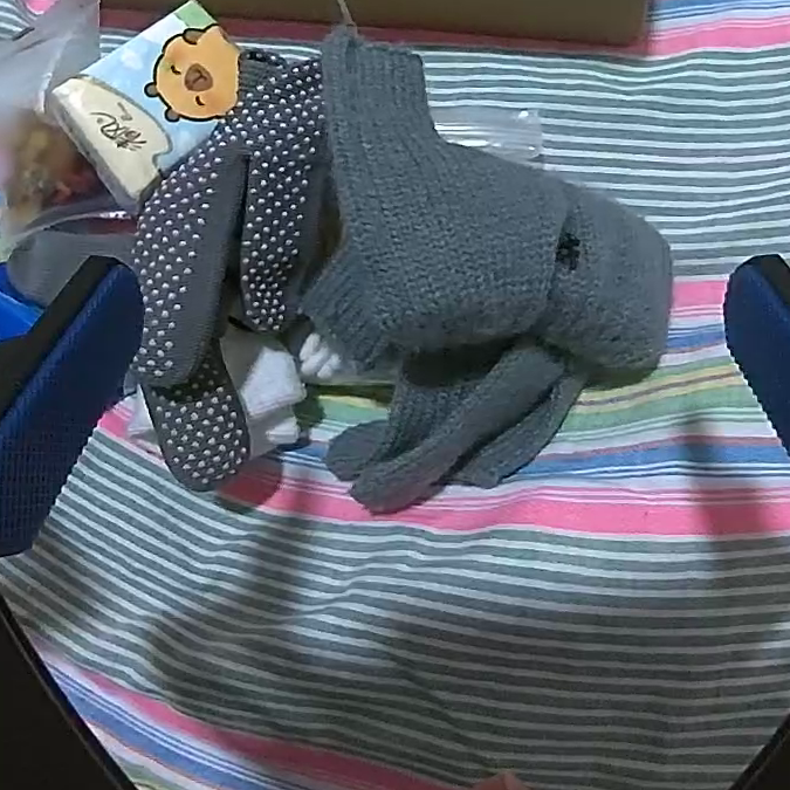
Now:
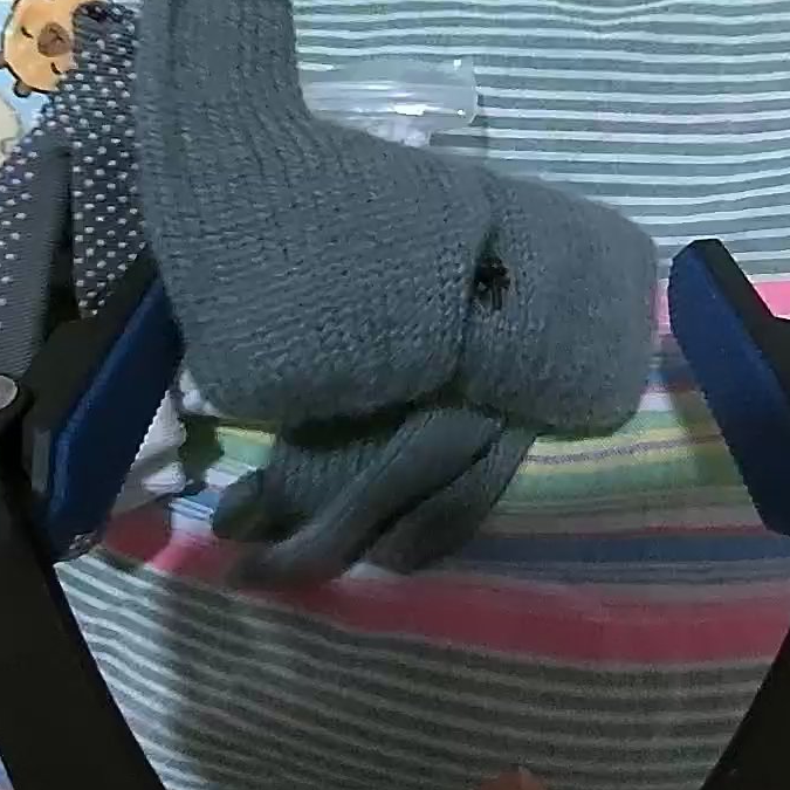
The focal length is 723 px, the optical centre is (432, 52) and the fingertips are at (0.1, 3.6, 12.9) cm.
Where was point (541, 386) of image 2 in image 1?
[599, 329]
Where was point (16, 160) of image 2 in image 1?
[201, 164]
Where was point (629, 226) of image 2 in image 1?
[653, 230]
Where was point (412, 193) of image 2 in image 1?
[519, 188]
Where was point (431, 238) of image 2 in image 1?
[533, 218]
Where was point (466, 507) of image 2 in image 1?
[535, 436]
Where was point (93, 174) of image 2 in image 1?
[267, 176]
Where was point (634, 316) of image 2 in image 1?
[659, 287]
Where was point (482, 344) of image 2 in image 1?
[563, 293]
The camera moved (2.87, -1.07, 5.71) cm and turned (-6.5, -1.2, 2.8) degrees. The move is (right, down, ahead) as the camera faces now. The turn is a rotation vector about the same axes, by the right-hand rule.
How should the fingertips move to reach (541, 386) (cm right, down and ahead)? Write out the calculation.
Same point in image 1: (599, 329)
Lens distortion: large, but it has little effect on this depth
With the camera's turn undone = (599, 329) rotated by (6.5, 1.2, -2.8) degrees = (620, 231)
Parallax in y = 231 − 386 = -155 px
Pixels from centre = 231 − 52 = 179 px
Depth = (focal length × move down − pixels from centre × move ahead) ÷ parallax = (723 × (-1.07) − 179 × 5.71) ÷ (-155) = (-773.61 − 1022.09) ÷ (-155) = -1795.7 ÷ (-155) = 11.6 cm
Right of the camera ≈ 1.9 cm
Down from the camera ≈ 5.9 cm
Offset = (right, down, depth) − fingertips = (1.9, 5.9, 11.6) − (0.1, 3.6, 12.9) = (1.8, 2.3, -1.3) cm
Between the fingers? maybe
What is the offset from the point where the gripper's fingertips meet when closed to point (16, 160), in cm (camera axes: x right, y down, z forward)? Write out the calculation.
Same point in image 1: (201, 164)
Lens distortion: too large to triangulate
Depth ≈ 12.9 cm
Right of the camera ≈ -8.5 cm
Down from the camera ≈ 2.2 cm
Offset = (right, down, depth) − fingertips = (-8.5, 2.2, 12.9) − (0.1, 3.6, 12.9) = (-8.6, -1.4, 0.0) cm
Between the fingers? no
